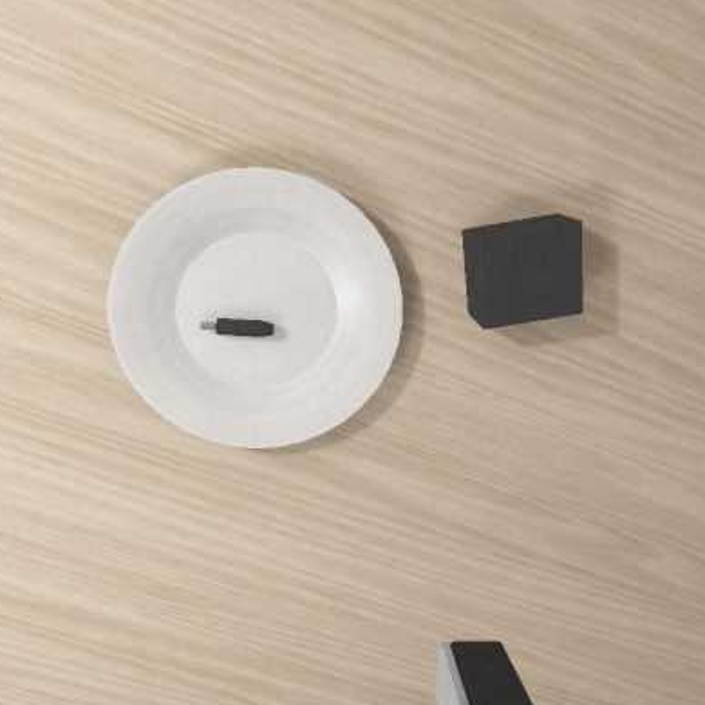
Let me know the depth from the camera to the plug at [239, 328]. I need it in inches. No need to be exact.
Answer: 14
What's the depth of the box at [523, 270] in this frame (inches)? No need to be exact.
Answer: 14
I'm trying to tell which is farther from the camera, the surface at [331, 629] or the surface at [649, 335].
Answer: surface at [331, 629]
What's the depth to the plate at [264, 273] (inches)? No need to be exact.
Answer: 14
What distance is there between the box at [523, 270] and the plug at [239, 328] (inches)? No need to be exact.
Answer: 7
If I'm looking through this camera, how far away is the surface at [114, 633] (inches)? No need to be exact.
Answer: 18
